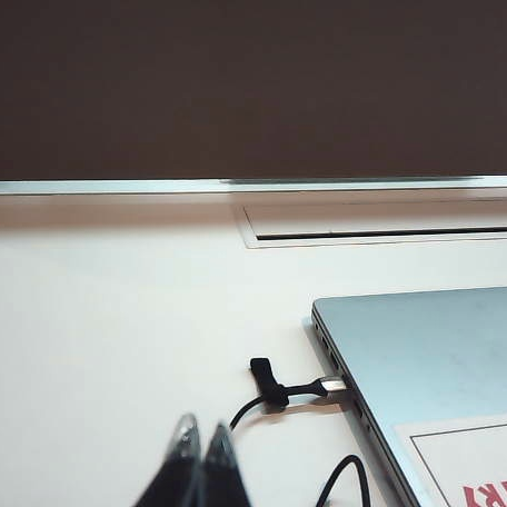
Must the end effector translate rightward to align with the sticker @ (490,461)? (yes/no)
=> Yes.
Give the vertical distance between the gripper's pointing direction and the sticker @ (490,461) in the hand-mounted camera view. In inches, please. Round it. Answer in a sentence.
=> The vertical component of the sticker @ (490,461)'s offset from the gripper axis, in the wrist image, is 6 in down.
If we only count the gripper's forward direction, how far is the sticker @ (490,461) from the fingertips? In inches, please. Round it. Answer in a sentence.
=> To be level with the sticker @ (490,461), the gripper must still advance 5 in.
